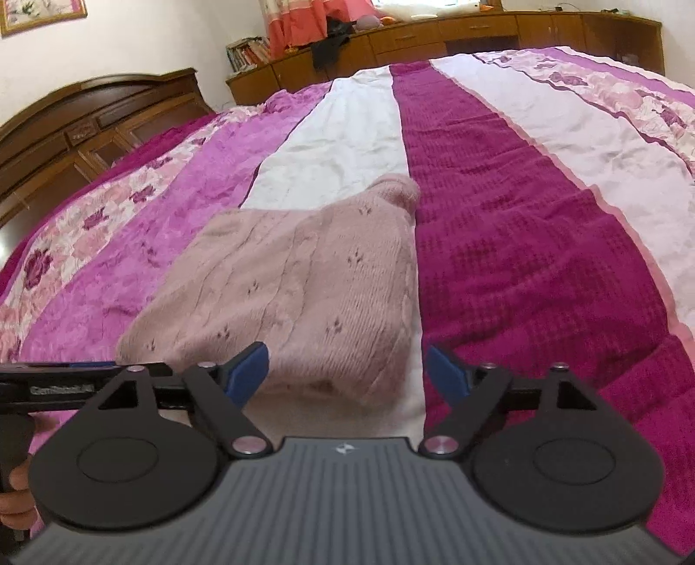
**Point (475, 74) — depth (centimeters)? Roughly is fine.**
80 cm

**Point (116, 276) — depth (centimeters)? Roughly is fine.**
46 cm

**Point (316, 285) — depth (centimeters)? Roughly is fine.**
20 cm

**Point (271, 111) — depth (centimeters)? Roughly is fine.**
132 cm

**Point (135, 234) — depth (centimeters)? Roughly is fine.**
59 cm

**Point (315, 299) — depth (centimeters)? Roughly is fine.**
19 cm

